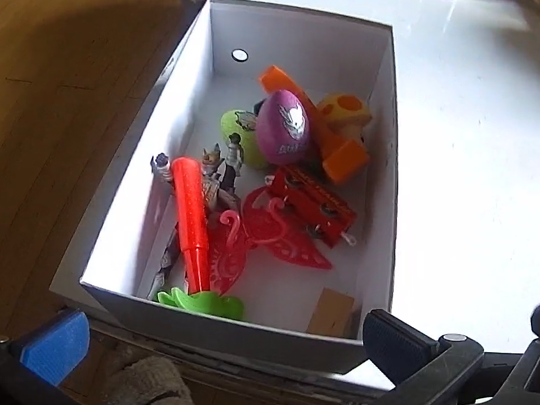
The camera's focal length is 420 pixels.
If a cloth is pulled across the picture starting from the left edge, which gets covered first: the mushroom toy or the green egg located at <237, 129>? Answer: The green egg
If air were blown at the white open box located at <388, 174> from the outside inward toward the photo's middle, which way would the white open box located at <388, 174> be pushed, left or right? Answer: Left
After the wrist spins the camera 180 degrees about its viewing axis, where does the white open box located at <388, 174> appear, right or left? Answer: Left
